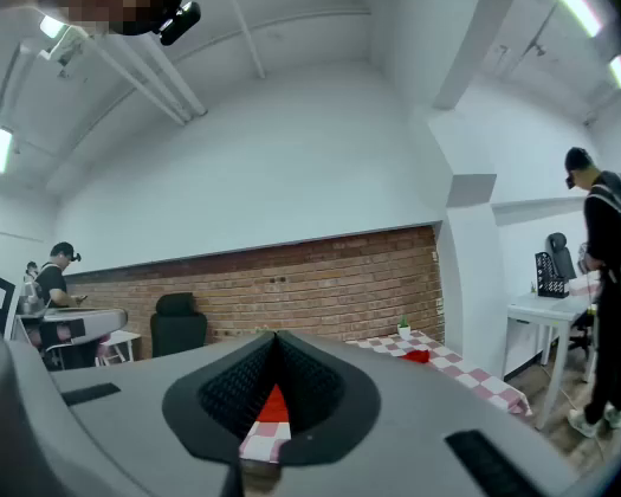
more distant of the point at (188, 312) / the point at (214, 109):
The point at (214, 109).
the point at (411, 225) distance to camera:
1069 mm.
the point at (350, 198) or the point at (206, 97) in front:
The point at (350, 198).
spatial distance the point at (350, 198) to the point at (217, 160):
1029 mm.
